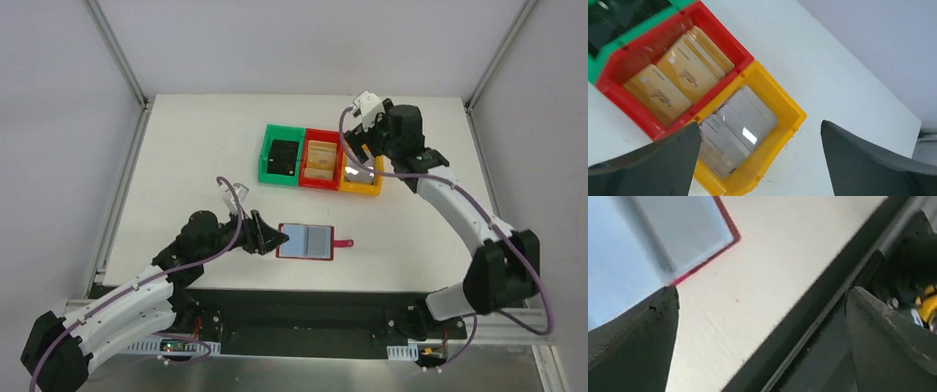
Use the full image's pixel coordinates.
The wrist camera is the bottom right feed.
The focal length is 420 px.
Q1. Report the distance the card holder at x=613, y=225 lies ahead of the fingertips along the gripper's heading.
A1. 9.8 cm

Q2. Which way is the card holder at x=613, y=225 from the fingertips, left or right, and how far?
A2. left 9.5 cm

